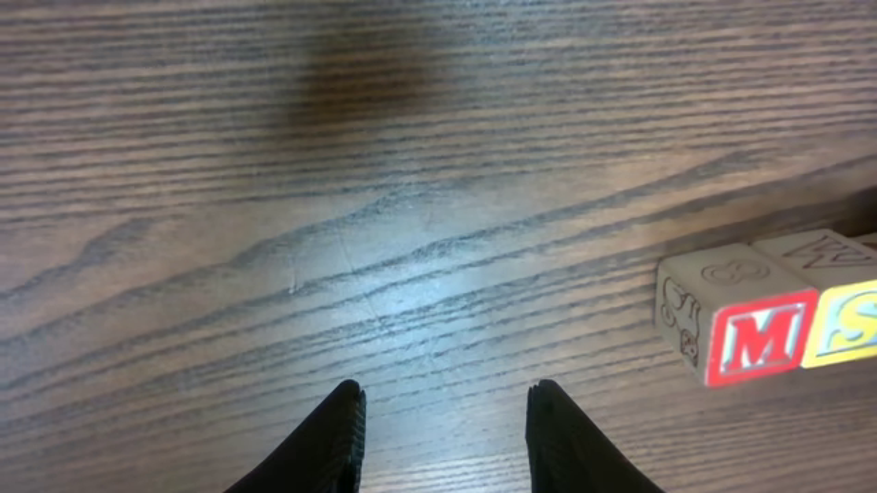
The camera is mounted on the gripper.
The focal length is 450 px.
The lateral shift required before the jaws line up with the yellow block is 0.121 m right.
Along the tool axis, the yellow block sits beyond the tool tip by 0.036 m.
